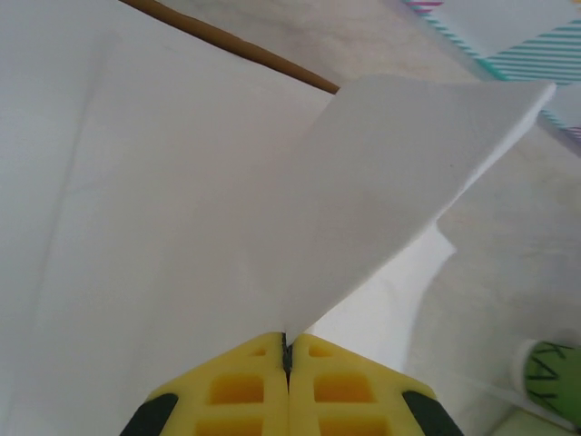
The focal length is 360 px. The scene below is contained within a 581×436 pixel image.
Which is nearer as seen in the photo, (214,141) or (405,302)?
(214,141)

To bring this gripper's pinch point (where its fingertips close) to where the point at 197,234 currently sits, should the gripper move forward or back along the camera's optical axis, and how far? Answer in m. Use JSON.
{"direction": "forward", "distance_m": 0.076}

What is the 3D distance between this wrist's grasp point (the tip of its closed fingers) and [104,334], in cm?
9.8

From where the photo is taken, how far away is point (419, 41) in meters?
0.316

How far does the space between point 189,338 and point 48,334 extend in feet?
0.186

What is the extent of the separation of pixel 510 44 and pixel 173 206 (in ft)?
1.195

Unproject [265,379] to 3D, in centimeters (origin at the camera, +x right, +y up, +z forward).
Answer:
(-0.4, -3.0, 6.7)

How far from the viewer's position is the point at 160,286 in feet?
0.527

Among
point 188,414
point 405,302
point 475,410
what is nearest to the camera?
point 188,414

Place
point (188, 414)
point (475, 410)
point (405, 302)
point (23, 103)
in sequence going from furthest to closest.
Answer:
1. point (475, 410)
2. point (405, 302)
3. point (23, 103)
4. point (188, 414)

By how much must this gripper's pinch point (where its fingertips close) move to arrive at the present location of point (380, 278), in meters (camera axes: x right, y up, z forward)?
(0.079, -0.014, 0.205)

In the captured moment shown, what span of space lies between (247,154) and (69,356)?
11.8 cm

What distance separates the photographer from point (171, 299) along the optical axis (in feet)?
0.535

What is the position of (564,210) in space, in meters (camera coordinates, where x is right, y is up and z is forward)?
(0.337, 0.011, 0.426)

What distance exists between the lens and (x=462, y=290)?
344 millimetres

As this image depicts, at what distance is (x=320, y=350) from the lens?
0.262 ft

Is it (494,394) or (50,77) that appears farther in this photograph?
(494,394)

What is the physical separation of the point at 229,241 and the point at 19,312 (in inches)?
3.51

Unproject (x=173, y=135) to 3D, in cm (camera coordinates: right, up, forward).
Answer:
(-5.1, 3.8, 16.3)

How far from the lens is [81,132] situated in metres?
0.147

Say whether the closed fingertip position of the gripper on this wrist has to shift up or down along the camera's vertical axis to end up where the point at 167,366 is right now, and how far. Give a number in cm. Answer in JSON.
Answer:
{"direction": "down", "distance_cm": 3.2}

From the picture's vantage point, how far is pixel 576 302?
441 millimetres

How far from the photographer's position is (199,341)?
0.556ft

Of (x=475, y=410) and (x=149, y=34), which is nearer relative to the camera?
(x=149, y=34)

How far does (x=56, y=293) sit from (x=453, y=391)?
13.72 inches

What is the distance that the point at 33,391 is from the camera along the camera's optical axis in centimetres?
13.9

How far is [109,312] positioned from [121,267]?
0.019m
